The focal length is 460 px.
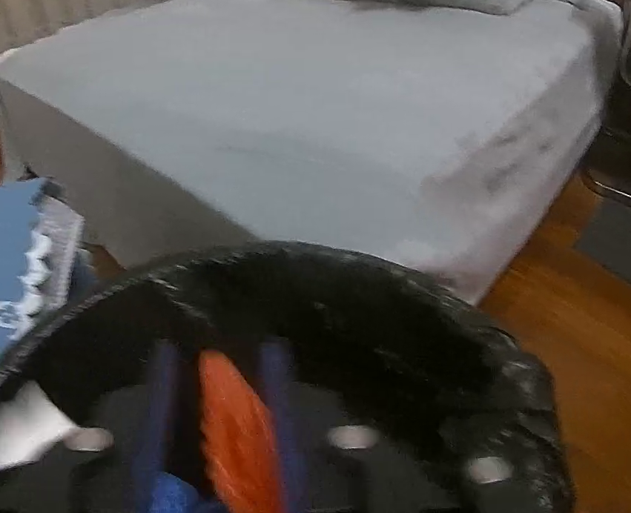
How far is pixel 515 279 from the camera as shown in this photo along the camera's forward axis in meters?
0.996

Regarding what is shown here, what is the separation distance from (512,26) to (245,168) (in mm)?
920

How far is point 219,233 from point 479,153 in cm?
36.4

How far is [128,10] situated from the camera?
6.594ft

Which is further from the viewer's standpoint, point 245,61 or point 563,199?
point 563,199

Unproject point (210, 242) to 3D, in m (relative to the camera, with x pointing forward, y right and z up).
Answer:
(0.562, -0.131, 0.018)

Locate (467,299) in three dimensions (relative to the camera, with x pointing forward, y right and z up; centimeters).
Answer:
(70.8, 24.8, -7.0)

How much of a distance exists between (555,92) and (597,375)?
0.572 meters

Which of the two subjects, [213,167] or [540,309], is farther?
[540,309]

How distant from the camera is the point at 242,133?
1.917 feet

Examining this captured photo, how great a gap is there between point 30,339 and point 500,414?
286mm

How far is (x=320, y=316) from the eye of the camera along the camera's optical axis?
311 mm

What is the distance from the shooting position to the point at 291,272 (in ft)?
1.002

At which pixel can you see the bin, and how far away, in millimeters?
(366, 272), 291 millimeters

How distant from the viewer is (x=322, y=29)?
103.3cm

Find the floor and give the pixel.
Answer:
(626, 398)

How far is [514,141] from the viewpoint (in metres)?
0.683

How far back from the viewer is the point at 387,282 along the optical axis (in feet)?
0.941

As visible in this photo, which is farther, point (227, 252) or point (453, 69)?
point (453, 69)
